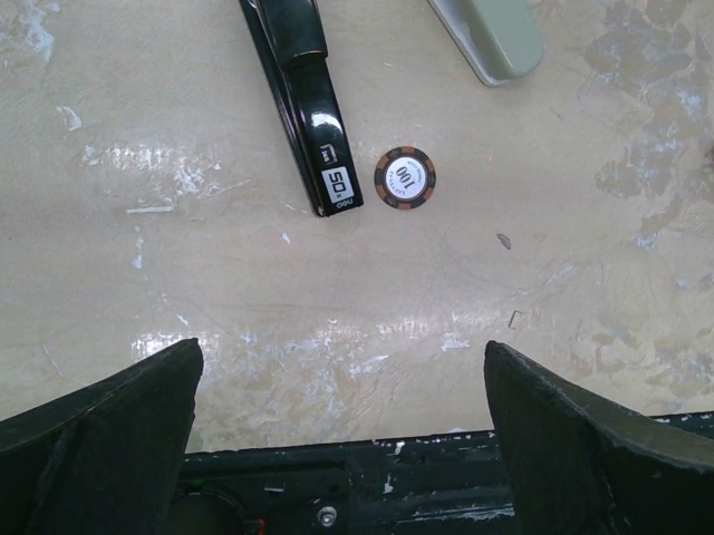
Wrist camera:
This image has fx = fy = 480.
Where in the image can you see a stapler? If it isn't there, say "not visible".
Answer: (310,112)
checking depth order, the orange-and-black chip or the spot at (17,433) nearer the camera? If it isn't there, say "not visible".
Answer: The spot at (17,433).
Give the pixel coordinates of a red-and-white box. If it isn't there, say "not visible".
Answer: not visible
